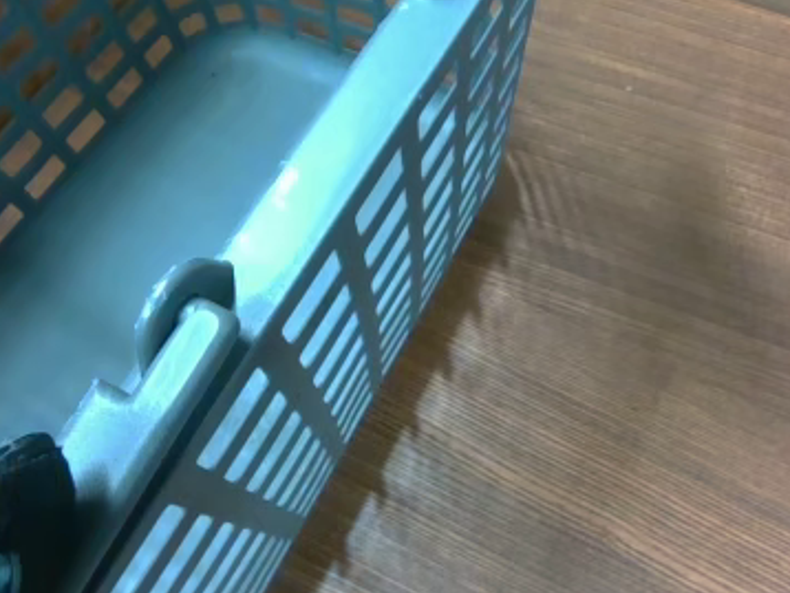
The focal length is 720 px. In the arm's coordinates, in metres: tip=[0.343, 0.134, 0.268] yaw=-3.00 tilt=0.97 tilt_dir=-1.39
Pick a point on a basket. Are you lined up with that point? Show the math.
Basket: pixel (126, 109)
Where the gripper would land if it went straight down: (478, 580)
Error right in the image ≈ -0.218 m
Error up in the image ≈ 0.266 m
Image right, in the arm's axes = (cos(yaw), sin(yaw)) = (cos(-3.00), sin(-3.00)) = (-0.990, -0.141)
Image up, in the arm's axes = (-sin(yaw), cos(yaw)) = (0.141, -0.990)
Move = error right × image right + error up × image up = -0.218 × (-0.990, -0.141) + 0.266 × (0.141, -0.990) = (0.253, -0.233) m
Target = tip + move = (0.343, 0.134) + (0.253, -0.233) = (0.596, -0.099) m
Distance to move = √(0.253² + (-0.233)²) = 0.344 m
Lined up (within 0.02 m)? 0.344 ≥ 0.02, so no
